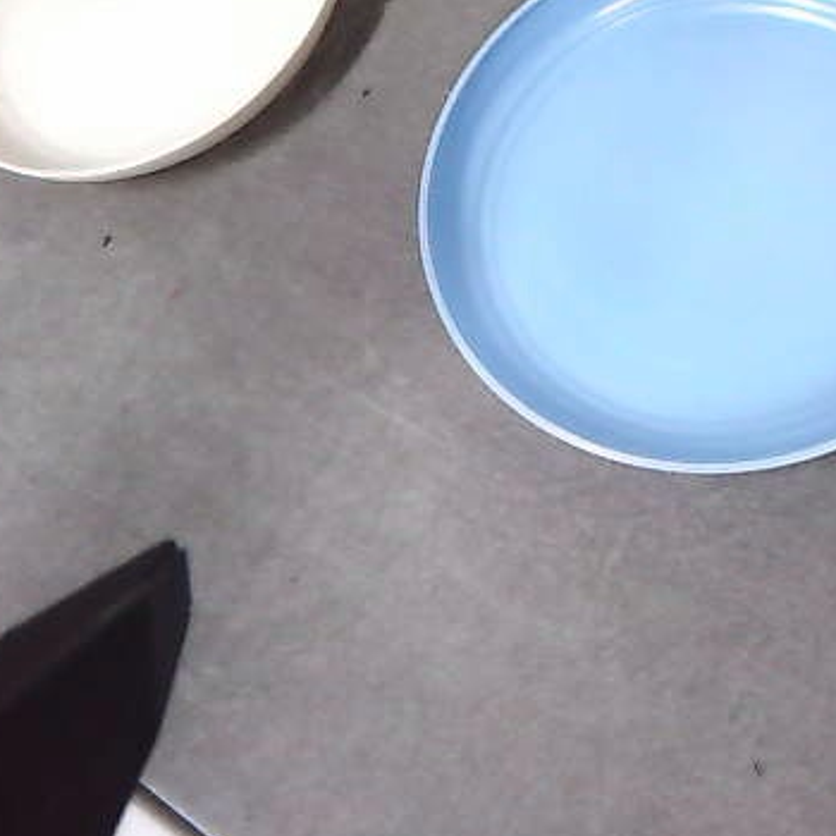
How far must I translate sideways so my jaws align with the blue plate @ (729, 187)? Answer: My estimate is 73 millimeters right.
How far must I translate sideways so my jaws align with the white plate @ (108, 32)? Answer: My estimate is 180 millimeters left.
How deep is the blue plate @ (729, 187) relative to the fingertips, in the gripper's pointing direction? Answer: 262 millimeters forward.
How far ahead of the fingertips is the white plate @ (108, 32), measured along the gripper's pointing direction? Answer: 384 millimeters ahead.
